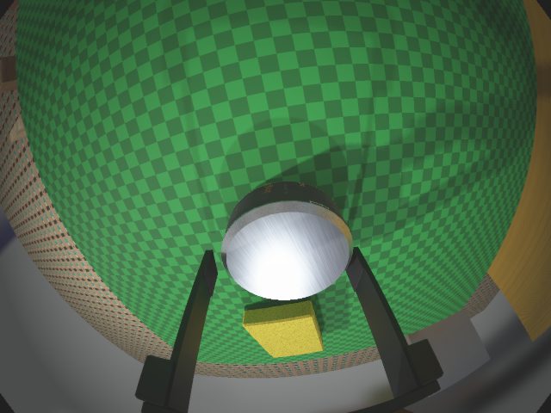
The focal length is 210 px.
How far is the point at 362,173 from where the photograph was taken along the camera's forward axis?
0.131 meters

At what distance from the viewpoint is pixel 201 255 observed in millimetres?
166

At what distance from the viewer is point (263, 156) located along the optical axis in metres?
0.125

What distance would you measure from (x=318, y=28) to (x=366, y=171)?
97 millimetres

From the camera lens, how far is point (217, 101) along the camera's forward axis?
0.107 meters

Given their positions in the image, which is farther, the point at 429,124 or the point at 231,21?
the point at 429,124

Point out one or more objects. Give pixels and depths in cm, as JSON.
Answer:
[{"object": "can", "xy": [286, 241], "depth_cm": 11.4}, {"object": "sponge", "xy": [284, 326], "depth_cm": 18.2}]

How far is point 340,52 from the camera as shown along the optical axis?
0.093 m

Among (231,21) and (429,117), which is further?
(429,117)

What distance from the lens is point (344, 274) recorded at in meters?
0.182

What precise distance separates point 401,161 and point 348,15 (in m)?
0.105

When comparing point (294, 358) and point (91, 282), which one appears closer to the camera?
point (294, 358)

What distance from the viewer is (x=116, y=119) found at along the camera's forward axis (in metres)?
0.106

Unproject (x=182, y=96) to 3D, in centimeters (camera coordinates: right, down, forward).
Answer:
(-5.6, -6.6, 10.4)

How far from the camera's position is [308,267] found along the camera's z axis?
12.5 centimetres

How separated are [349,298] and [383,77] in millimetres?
212

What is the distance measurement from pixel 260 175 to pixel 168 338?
1.086ft

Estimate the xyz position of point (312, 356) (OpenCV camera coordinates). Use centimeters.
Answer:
(6.6, 27.0, 30.0)
